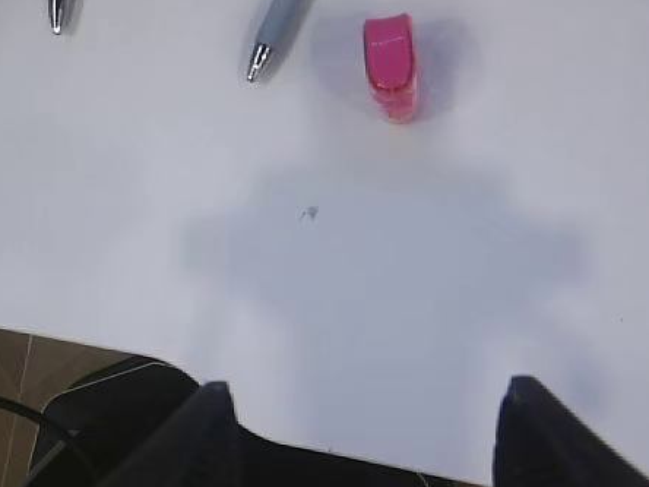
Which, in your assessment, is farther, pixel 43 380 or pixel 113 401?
pixel 43 380

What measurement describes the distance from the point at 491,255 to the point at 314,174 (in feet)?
0.270

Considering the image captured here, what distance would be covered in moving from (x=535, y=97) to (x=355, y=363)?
5.24 inches

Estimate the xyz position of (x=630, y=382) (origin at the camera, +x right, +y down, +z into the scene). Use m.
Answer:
(0.120, 0.054, 0.274)

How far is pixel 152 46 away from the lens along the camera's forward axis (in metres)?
0.328

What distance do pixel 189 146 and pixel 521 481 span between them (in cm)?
24.8

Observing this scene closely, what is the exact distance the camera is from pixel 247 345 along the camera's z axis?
1.010ft

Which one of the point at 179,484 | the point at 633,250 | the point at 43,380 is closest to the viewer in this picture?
the point at 179,484

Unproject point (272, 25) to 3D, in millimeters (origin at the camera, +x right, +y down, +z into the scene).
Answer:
(-22, -92, 308)

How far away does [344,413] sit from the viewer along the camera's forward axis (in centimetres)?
29.7

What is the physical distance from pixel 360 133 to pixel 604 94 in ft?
0.332

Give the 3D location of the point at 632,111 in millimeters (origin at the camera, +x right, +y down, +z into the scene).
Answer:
(124, -53, 284)

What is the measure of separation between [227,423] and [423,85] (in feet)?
0.730

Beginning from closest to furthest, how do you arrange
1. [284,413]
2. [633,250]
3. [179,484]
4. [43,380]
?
[179,484] → [633,250] → [284,413] → [43,380]

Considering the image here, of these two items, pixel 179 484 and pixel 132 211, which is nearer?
pixel 179 484

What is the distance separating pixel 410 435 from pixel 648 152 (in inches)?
5.85

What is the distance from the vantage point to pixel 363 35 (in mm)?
282

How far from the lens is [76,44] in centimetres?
33.6

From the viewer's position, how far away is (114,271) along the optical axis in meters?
0.323

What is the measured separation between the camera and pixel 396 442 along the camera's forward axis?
0.291m

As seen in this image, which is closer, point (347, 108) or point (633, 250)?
point (633, 250)

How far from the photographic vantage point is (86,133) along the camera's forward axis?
0.331m

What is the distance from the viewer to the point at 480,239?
0.957ft
